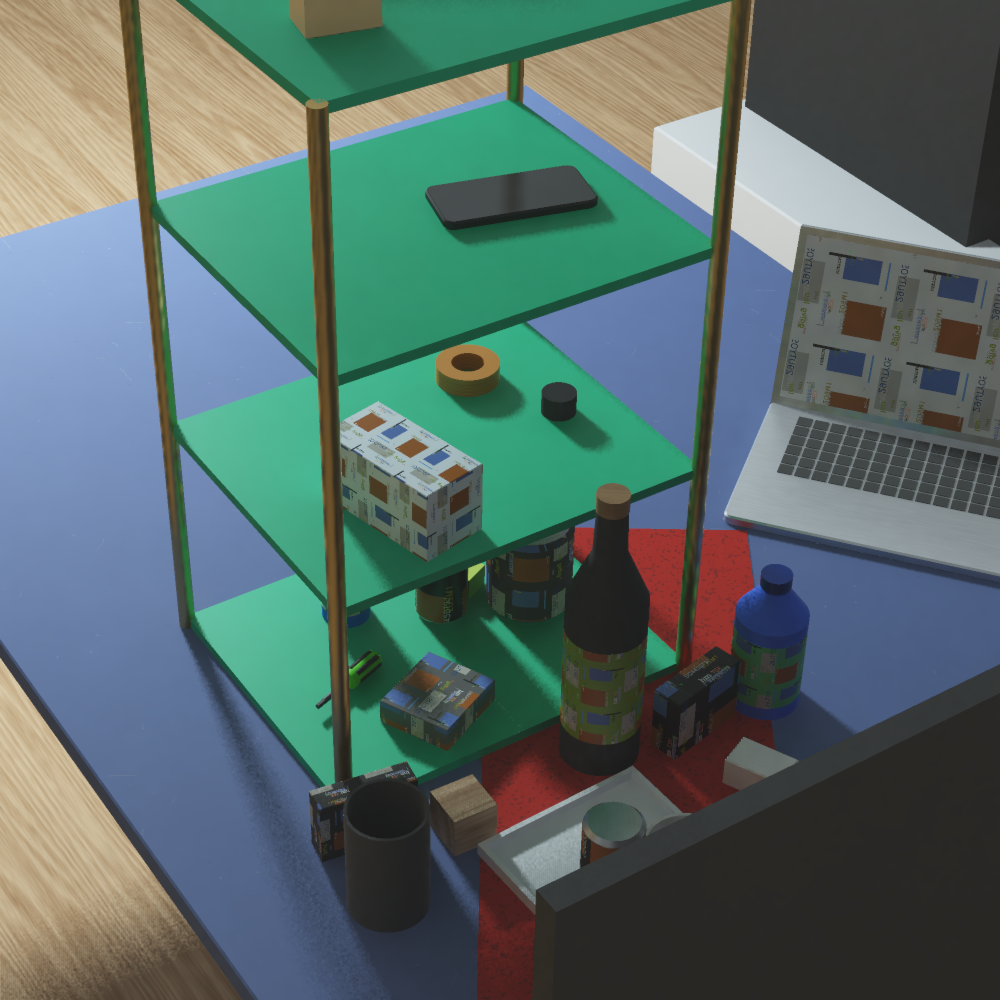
### What's the range from the camera to the surface at (x=831, y=425)? Tell me briefly.
Depth: 2.47m.

### What's the range from the camera to the mug near (x=391, y=864)? Tell me briefly.
Depth: 1.83m.

### What's the range from the camera to the laptop near (x=883, y=406)? Tell me briefly.
Depth: 2.47m.

